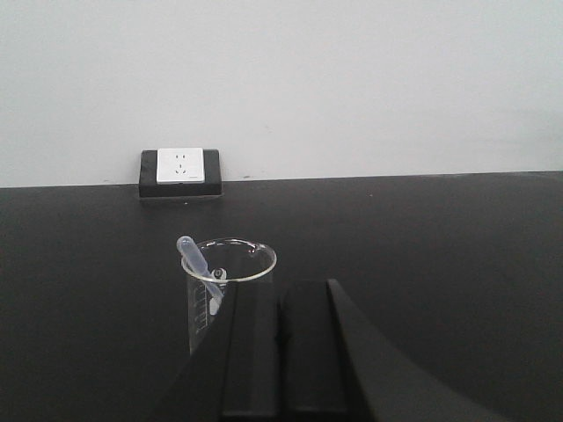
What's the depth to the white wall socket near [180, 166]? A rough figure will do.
32 inches.
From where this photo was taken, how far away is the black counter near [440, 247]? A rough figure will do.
24 inches.
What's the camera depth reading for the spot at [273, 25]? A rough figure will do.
32 inches.
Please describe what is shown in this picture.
The picture shows a clear, open-topped container with a translucent rod-like object inside it on a dark surface, with a white power socket in a black housing behind it against a pale wall, and the dark gripper visible at the bottom of the frame.
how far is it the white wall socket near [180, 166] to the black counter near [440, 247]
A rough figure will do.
19 inches.
